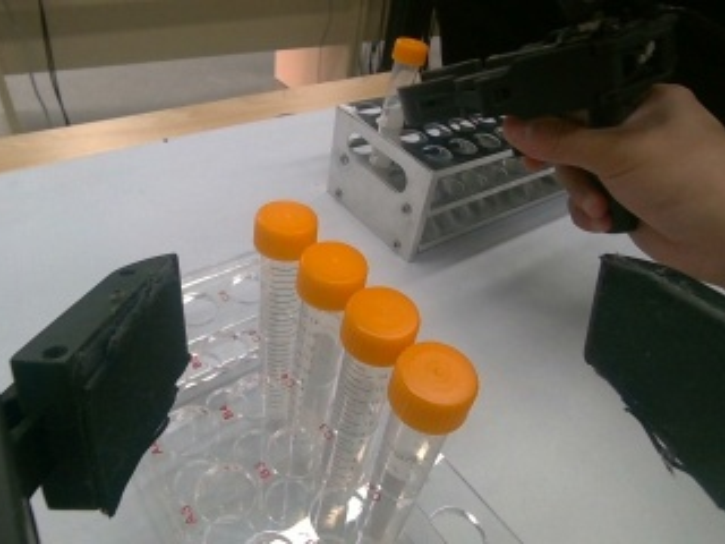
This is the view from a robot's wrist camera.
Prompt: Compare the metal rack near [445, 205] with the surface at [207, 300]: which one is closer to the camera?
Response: That would be the surface at [207, 300].

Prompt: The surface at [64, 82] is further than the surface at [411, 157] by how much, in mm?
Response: The gap is 1763 millimeters.

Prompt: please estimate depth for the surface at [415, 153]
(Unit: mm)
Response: Around 314 millimeters.

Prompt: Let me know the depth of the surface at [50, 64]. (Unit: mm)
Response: Roughly 1284 millimeters.

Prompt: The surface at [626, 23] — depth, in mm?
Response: It's 229 millimeters away.

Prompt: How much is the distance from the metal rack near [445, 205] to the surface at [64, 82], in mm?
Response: Around 2351 millimeters.

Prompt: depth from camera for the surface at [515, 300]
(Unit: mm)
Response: Around 332 millimeters.

